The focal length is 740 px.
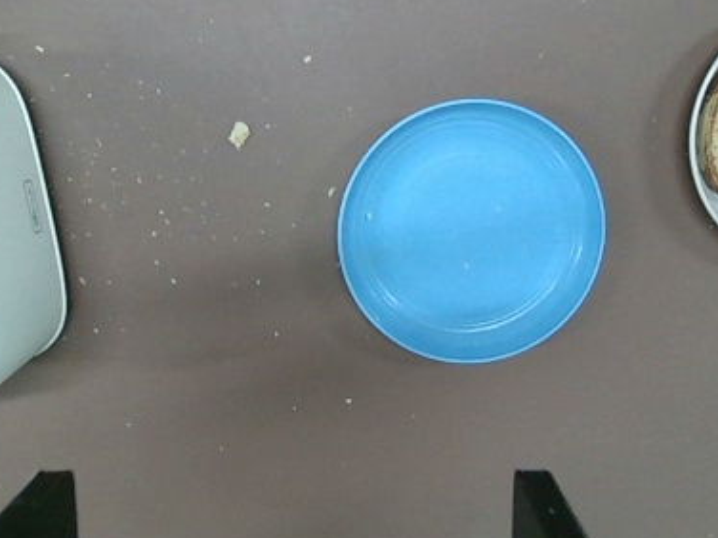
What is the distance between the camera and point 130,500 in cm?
61.4

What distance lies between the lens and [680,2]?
1.766ft

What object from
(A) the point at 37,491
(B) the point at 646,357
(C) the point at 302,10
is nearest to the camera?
(A) the point at 37,491

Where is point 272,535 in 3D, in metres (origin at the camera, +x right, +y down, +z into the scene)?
(-0.072, 0.218, 0.626)

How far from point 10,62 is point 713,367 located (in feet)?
1.950

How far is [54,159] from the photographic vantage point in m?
0.545

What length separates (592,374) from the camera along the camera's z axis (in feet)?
1.984

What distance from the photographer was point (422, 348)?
0.575m

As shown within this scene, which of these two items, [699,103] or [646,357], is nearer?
[699,103]

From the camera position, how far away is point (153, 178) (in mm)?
552

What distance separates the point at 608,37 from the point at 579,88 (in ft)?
0.141

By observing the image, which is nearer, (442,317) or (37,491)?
(37,491)

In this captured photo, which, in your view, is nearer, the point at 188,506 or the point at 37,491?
the point at 37,491

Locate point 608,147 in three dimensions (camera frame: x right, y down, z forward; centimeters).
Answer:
(19.0, -9.3, 56.2)

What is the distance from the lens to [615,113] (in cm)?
55.6

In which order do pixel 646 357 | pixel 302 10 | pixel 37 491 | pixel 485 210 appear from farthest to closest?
pixel 646 357
pixel 485 210
pixel 302 10
pixel 37 491

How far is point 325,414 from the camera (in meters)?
0.603

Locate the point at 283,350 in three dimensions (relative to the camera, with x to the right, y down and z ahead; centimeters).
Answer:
(-6.0, 6.3, 58.9)

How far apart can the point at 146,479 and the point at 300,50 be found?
36.4cm

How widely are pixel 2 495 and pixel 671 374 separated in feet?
1.801

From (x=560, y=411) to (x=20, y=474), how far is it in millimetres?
439

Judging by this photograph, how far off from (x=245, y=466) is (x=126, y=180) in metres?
0.248

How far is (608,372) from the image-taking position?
60.5cm
